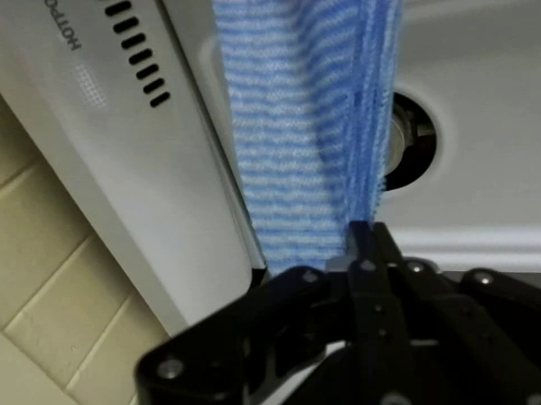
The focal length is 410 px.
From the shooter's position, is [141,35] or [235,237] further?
[235,237]

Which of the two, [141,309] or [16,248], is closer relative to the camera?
[16,248]

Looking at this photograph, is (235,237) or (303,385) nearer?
(303,385)

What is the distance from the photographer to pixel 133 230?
322 mm

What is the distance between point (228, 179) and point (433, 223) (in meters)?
0.20

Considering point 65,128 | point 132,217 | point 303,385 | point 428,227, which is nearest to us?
point 303,385

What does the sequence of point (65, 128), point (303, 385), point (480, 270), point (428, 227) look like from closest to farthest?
point (303, 385)
point (480, 270)
point (65, 128)
point (428, 227)

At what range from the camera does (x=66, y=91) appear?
0.27 metres

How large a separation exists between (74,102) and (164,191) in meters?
0.10

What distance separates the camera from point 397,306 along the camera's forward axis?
9.9 cm

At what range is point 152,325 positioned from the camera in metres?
0.45

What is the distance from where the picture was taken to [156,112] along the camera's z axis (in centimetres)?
33.1

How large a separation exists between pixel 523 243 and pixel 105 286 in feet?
1.25

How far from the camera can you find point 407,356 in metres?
0.08

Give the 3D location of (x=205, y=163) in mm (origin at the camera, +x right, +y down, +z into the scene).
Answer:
(-59, -36, 381)

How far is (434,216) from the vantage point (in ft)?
1.25

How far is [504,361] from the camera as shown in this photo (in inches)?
3.05

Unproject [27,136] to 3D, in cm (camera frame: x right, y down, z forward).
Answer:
(-18.6, -5.1, 32.7)

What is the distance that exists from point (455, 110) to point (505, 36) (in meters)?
0.06

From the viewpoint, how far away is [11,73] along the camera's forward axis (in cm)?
25.7

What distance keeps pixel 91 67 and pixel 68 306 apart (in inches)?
7.78

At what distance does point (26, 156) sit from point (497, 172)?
1.233 feet

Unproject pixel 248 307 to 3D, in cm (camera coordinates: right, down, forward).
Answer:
(-0.5, 2.7, 10.5)
